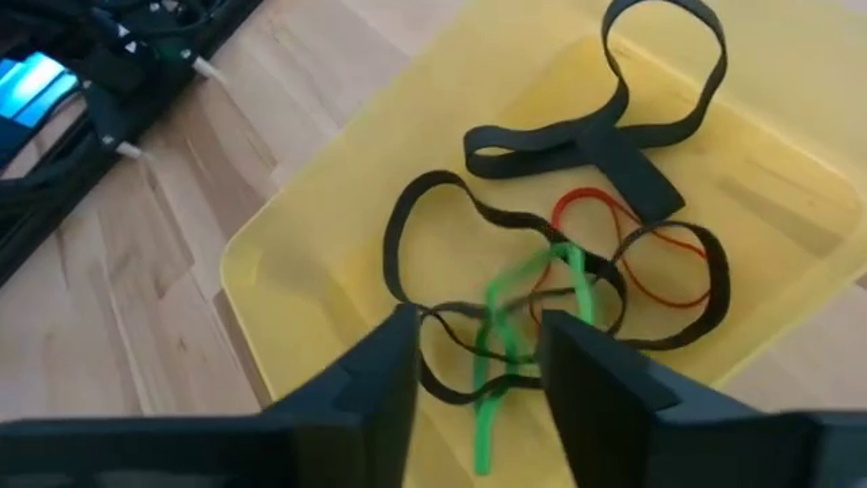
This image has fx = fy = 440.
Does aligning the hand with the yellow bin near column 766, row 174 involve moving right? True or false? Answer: True
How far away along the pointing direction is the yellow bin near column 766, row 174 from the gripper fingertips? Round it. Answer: Approx. 10 cm
